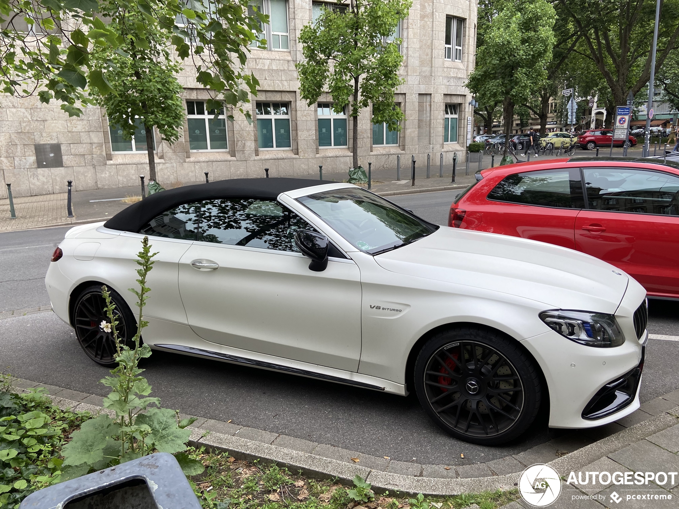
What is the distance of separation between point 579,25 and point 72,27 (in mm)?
30006

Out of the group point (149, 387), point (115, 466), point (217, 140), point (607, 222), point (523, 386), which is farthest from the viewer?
point (217, 140)

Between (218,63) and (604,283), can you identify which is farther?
(218,63)

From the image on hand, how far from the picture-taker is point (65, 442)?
10.5ft

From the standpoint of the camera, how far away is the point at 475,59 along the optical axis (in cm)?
2869

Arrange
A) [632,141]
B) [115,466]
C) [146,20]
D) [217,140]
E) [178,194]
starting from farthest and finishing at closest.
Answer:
[632,141], [217,140], [178,194], [146,20], [115,466]

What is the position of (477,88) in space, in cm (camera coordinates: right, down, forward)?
(582, -701, 2194)

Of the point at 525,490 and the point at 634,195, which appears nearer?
the point at 525,490

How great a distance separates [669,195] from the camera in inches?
203

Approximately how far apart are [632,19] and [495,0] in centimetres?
1048

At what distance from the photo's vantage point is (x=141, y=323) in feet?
7.97

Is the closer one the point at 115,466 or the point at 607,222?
the point at 115,466

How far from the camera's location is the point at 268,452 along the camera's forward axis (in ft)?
10.0

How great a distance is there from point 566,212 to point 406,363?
3099 millimetres

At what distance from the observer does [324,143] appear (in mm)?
26109

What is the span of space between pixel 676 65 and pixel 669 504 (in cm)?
6063

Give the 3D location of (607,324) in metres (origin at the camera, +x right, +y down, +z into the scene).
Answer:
(1.59, 0.42, 3.08)

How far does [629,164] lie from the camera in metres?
5.43

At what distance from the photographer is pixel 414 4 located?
2677 cm

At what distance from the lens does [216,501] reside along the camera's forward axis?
2623mm

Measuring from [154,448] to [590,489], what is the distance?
86.8 inches

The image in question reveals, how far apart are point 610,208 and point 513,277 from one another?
273 centimetres

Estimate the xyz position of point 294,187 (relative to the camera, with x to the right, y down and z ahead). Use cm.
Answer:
(-36, -54, 418)
